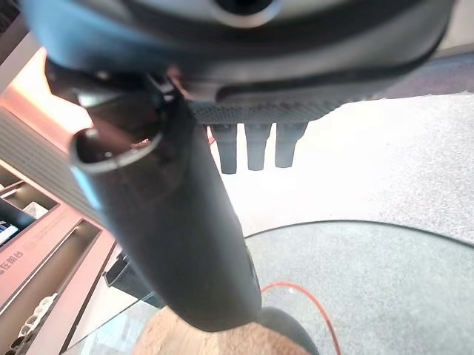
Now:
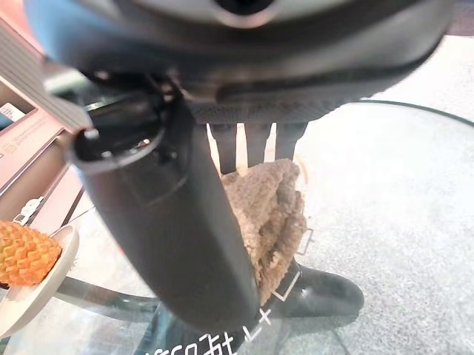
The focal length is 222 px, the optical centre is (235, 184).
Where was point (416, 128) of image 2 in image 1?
[438, 194]
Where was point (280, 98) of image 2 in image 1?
on the gripper
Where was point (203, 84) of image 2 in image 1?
on the gripper
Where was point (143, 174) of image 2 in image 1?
on the gripper
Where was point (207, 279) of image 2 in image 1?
on the gripper
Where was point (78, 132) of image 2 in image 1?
on the gripper
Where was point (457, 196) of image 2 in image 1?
out of view
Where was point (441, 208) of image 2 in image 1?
out of view
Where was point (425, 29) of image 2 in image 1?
on the gripper
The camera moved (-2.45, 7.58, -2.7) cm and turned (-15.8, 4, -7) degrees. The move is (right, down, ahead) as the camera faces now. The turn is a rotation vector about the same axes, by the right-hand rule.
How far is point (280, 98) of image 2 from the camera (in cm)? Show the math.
Same point in image 1: it moves with the camera, so can't triangulate
Depth by eye ≈ 5.8 cm
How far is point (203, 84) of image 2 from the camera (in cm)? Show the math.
Same point in image 1: it moves with the camera, so can't triangulate
Depth by eye ≈ 5.3 cm
